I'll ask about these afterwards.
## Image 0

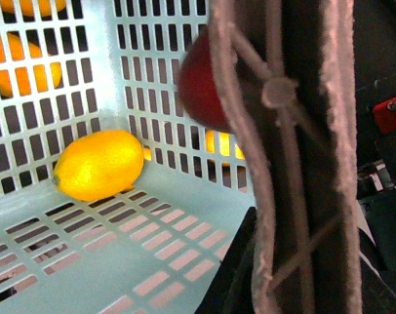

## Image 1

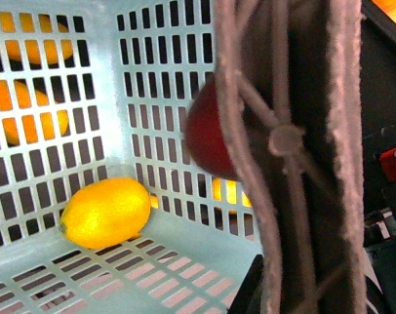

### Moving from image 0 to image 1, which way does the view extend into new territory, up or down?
up

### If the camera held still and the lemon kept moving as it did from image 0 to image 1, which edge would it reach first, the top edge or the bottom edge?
the bottom edge

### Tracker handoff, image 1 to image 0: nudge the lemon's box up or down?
up

